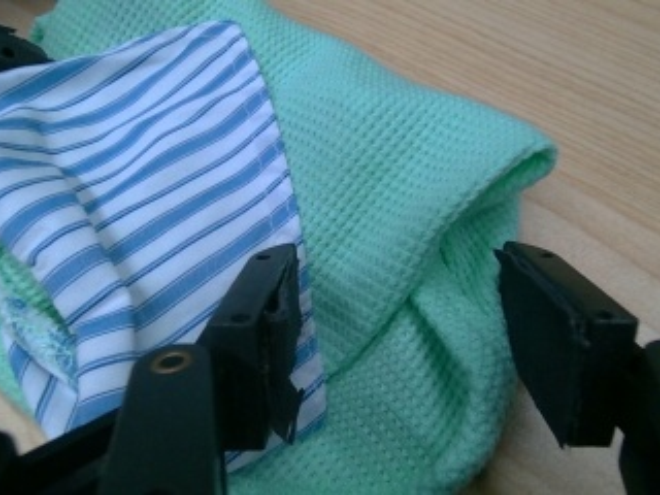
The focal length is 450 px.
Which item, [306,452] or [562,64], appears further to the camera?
[562,64]

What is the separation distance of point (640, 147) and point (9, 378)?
0.171 meters

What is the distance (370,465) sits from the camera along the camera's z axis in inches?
3.25

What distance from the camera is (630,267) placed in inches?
4.31

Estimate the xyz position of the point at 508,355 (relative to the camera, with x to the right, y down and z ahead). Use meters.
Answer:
(0.034, 0.021, 0.084)

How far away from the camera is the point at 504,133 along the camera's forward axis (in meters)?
0.092

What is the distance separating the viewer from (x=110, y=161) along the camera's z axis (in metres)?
0.115

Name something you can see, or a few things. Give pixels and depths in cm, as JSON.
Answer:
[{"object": "striped cloth", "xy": [118, 196], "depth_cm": 10.9}]

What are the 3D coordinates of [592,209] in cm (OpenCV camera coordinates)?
(7.2, -1.0, 11.8)

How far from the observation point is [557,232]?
116 millimetres

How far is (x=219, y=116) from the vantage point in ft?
0.390

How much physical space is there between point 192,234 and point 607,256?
0.103 m

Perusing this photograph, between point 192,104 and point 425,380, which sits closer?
point 425,380

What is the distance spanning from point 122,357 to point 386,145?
6.7 centimetres

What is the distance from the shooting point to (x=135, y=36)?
0.137m

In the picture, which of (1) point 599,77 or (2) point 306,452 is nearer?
(2) point 306,452

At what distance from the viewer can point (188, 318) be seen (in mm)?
94
